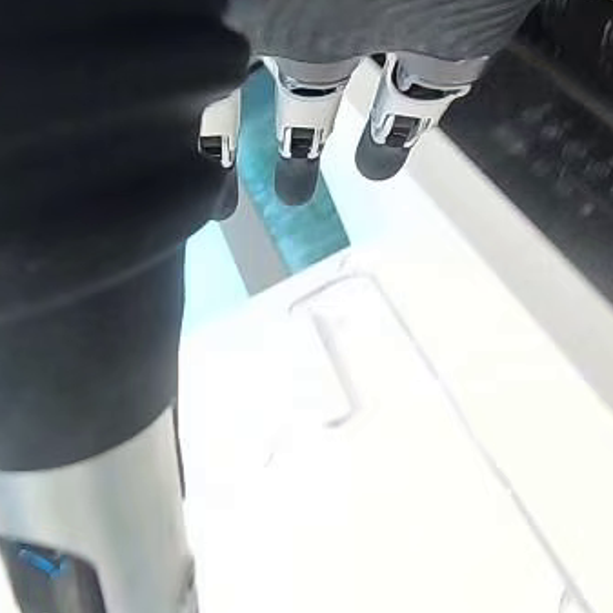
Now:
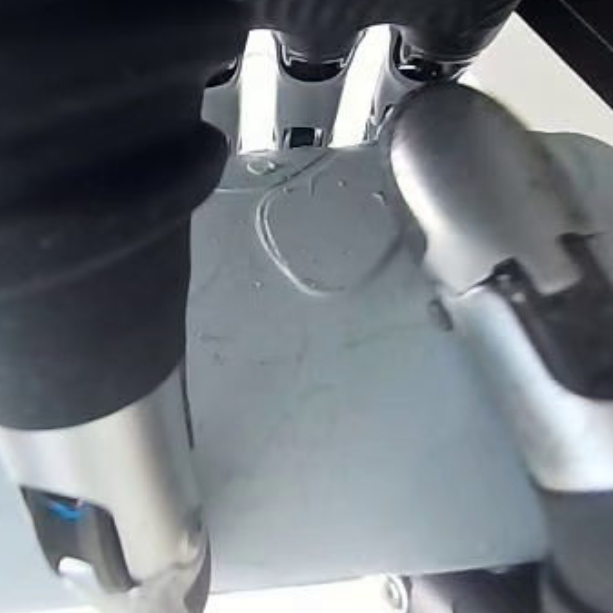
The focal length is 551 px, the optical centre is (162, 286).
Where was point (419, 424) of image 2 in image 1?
out of view
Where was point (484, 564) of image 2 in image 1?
out of view
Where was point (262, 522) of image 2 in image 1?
out of view
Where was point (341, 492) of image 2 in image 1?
out of view
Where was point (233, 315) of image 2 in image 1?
out of view
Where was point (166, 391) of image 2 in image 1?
on the gripper
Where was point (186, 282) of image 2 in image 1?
on the gripper
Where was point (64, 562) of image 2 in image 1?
on the gripper
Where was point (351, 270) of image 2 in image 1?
out of view
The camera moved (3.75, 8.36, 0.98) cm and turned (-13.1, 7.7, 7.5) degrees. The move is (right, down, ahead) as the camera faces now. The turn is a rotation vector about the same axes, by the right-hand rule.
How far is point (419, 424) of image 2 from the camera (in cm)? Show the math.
Same point in image 1: out of view, so can't triangulate
Estimated depth: about 8.5 cm
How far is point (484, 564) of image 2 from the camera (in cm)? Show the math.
Same point in image 1: out of view, so can't triangulate
Estimated depth: about 8.3 cm
